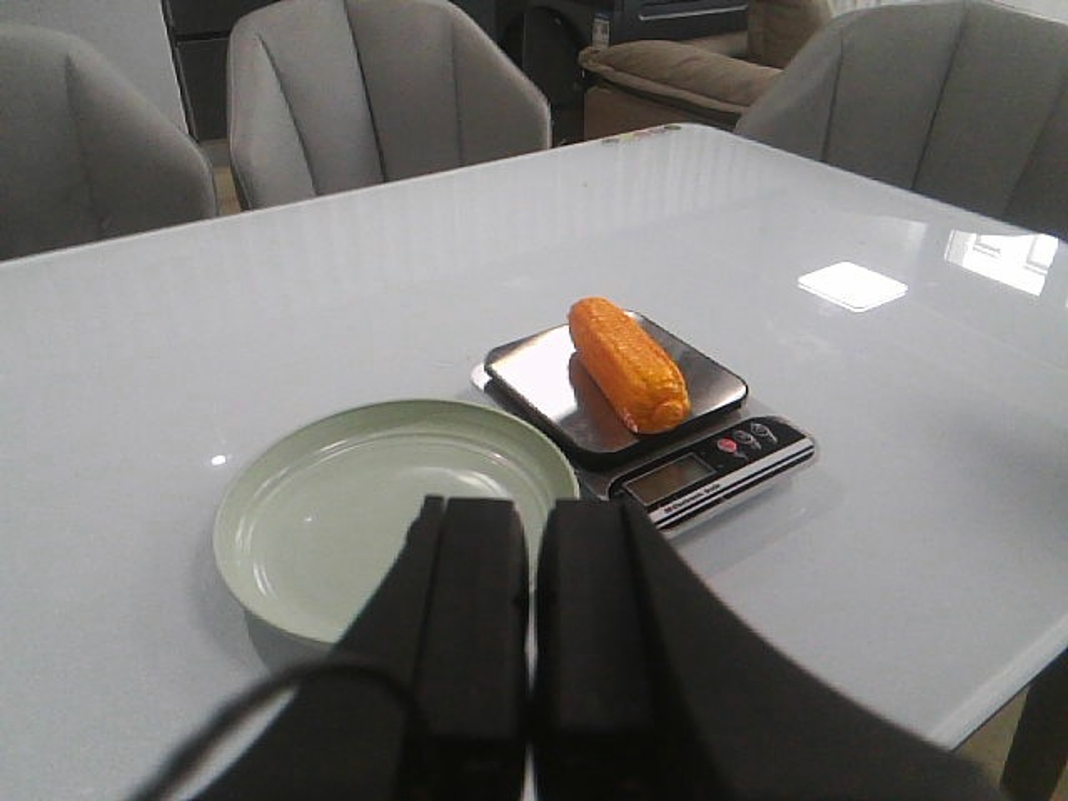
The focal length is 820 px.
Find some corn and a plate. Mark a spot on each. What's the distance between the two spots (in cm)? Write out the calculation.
Corn: at (636, 374), depth: about 47.9 cm
Plate: at (312, 521), depth: about 46.6 cm
Gap in the image plane: about 20.3 cm
Depth gap = 47.9 - 46.6 = 1.3 cm
Straight-line distance = sqrt(gap in the image plane^2 + depth gap^2) = sqrt(20.3^2 + 1.3^2) = 20.3 cm
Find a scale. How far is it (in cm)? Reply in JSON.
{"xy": [688, 474], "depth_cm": 48.1}
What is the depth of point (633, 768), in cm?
7.7
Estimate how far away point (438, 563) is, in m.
0.10
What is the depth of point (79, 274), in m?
0.76
